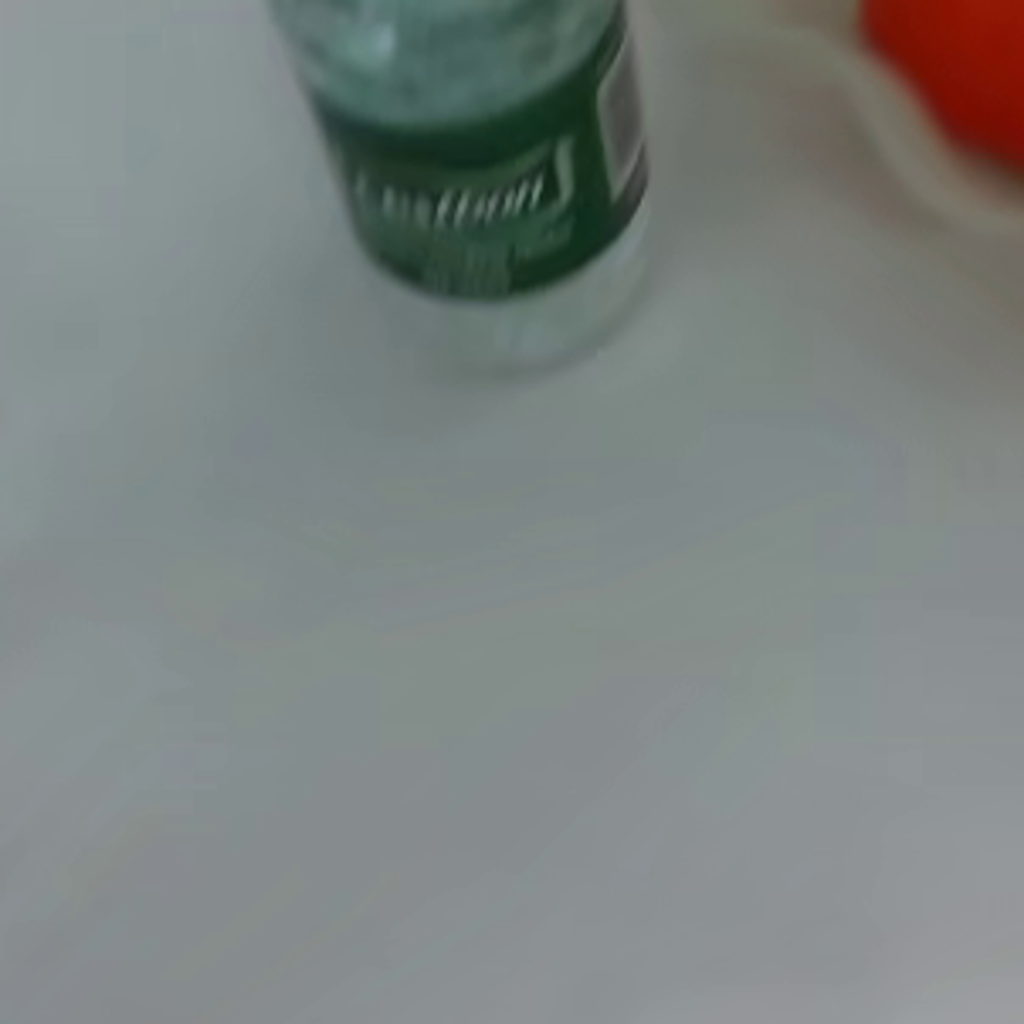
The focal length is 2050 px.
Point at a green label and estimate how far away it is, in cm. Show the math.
Pixel: (489, 201)
Endpoints: (355, 218), (641, 134)
Apparent size = √((641 - 355)² + (218 - 134)²) = 298 px
Real size ≈ 5.4 cm
Depth = focal length × real size / apparent size = 2050 × 5.4 / 298 = 37.1 cm
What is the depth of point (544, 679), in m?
0.382
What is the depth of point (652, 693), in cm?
37.7
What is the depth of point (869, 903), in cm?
35.2
